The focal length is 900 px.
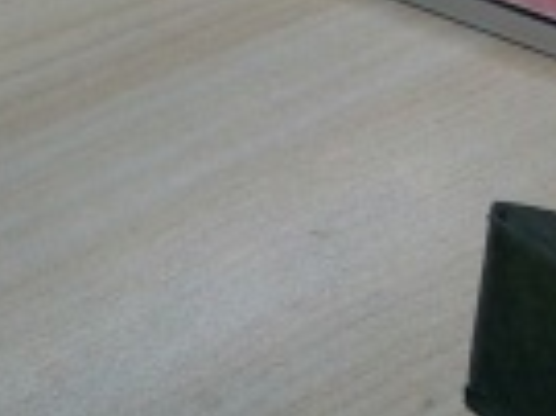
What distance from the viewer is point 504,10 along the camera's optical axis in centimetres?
17.2

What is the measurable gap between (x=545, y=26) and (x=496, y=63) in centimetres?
1.1

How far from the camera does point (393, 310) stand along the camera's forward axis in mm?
144

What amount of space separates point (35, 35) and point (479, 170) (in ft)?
0.267

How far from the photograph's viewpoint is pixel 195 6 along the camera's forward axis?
6.61 inches

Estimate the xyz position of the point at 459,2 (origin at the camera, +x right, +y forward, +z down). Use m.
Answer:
(0.032, 0.173, -0.038)

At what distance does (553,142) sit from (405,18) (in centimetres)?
3.5

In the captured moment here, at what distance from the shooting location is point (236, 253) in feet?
0.473

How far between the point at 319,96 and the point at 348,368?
0.050 metres

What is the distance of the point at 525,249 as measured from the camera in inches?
3.63

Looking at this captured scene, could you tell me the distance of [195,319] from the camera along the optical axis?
0.450 ft

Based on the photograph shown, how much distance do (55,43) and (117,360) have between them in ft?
0.201

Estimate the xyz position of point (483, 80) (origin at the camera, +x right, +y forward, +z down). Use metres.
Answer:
(0.036, 0.170, -0.023)

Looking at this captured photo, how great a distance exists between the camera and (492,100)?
0.552ft

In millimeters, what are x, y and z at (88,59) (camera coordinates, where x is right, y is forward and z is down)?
(-34, 157, -27)

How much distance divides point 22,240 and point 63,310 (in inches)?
0.54

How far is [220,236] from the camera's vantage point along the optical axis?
5.71 inches

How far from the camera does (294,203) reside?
0.494ft

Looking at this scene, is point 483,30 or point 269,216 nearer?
point 269,216
